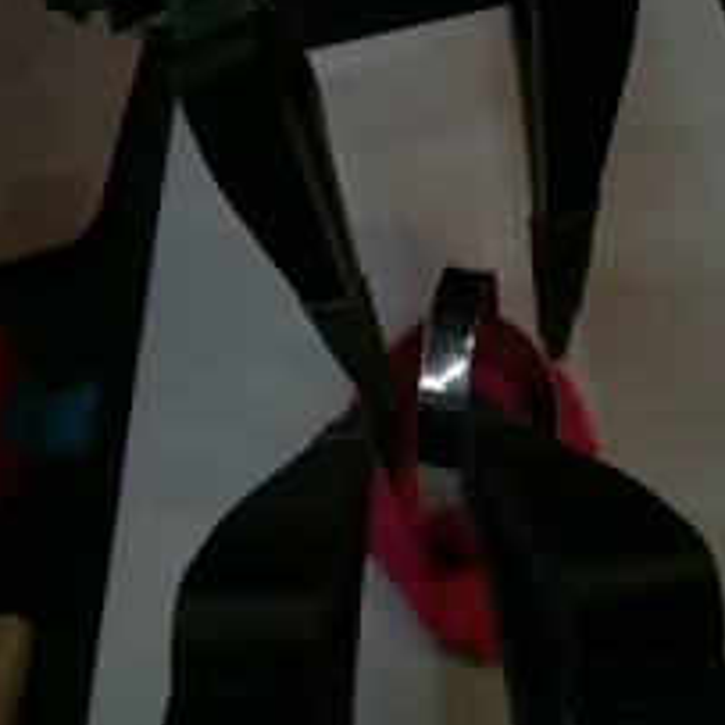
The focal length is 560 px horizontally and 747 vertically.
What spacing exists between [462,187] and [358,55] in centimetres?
8.5

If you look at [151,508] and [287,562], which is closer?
[287,562]

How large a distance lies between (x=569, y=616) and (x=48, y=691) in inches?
7.67

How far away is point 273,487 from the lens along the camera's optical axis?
9.9 cm

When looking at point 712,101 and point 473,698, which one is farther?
point 712,101

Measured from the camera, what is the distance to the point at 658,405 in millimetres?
188

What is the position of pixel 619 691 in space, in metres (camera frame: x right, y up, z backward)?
(0.032, -0.031, -0.069)

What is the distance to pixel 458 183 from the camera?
0.781ft

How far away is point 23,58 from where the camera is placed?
334mm

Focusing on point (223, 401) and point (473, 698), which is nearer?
point (473, 698)

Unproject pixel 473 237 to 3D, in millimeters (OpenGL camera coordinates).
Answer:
(46, 39, -227)

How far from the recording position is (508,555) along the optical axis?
0.377 feet

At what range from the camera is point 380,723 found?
6.81 inches

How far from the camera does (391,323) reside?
0.726ft

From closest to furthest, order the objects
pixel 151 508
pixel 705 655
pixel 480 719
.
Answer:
pixel 705 655, pixel 480 719, pixel 151 508

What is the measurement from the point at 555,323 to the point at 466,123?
0.13 metres

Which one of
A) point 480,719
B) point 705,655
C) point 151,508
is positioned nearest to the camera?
point 705,655

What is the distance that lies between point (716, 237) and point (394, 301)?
0.414 feet

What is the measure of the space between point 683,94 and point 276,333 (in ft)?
0.63

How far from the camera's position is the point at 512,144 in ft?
0.79

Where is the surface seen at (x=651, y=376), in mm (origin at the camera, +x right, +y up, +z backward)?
(103, -4, -192)

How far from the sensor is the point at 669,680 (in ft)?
0.23

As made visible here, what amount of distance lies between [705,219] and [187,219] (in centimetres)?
22.2
